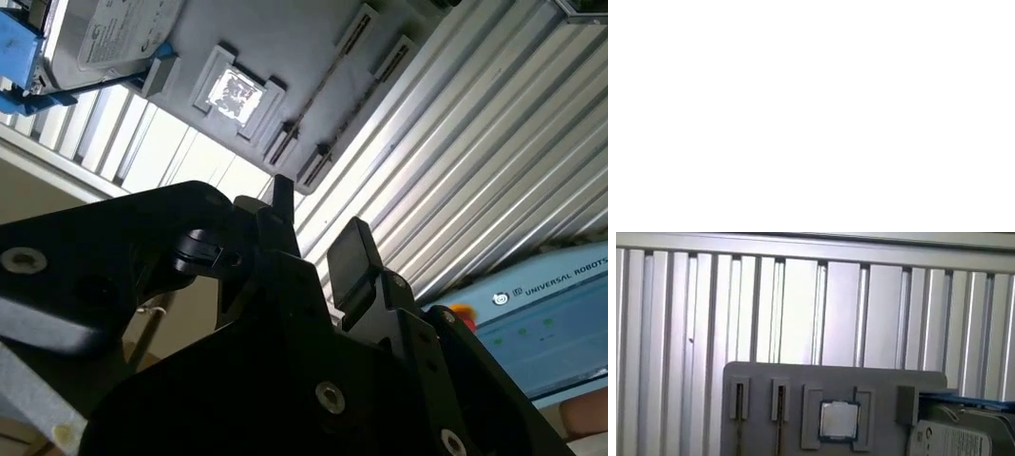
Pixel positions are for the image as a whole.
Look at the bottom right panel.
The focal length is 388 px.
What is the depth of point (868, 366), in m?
0.359
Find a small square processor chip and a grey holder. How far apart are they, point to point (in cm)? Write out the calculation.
Small square processor chip: at (839, 420), depth ≈ 34.4 cm
Grey holder: at (879, 383), depth ≈ 35.3 cm
Offset in the image plane ≈ 5.0 cm
Depth offset = 35.3 - 34.4 = 0.9 cm
Straight-line distance = √(offset in the image plane² + depth offset²) = √(5.0² + 0.9²) = 5.1 cm
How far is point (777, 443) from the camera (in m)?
0.351
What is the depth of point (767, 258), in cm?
35.2
